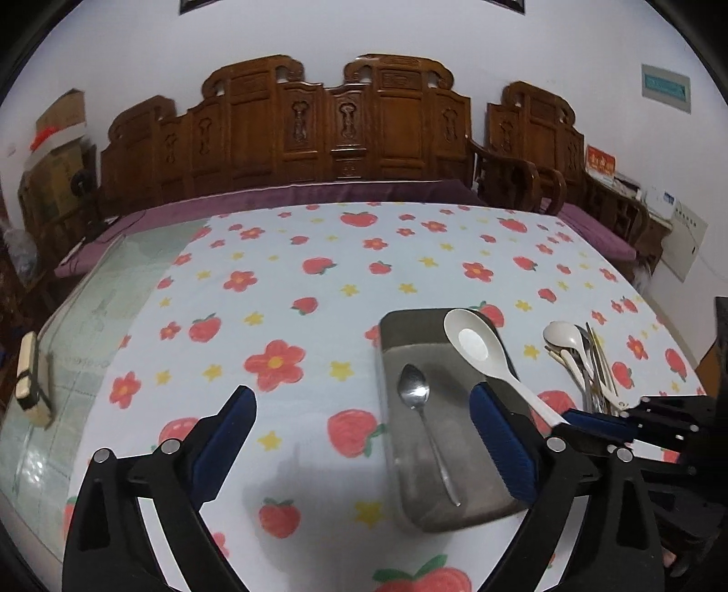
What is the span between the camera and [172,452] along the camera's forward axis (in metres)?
0.062

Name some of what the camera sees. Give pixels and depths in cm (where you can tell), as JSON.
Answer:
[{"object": "metal spoon", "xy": [414, 391], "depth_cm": 26.9}, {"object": "grey metal tray", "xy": [410, 327], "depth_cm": 29.5}, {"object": "pale block", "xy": [28, 381]}, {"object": "large white spoon", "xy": [478, 346]}]

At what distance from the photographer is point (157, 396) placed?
24.8 cm

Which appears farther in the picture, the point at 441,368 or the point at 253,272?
the point at 253,272

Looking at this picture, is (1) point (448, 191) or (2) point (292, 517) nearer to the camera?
(2) point (292, 517)

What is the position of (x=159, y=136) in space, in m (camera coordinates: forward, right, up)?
(0.961, -1.072, 0.908)

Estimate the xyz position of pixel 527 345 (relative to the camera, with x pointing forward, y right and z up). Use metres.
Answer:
(0.316, 0.212, -0.047)

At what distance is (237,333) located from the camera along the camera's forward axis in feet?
1.077

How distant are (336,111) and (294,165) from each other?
1.055 ft

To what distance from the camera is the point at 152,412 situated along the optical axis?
9.14 inches

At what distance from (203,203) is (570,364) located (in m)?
1.361

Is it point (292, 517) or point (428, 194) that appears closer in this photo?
point (292, 517)

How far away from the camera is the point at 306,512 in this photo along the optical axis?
0.180m

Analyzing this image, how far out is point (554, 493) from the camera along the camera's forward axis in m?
0.046

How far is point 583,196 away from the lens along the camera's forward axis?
1170 mm

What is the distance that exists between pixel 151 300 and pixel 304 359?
1.022 feet

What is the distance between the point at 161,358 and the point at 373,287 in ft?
1.023

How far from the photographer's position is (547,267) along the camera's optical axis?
0.459 meters
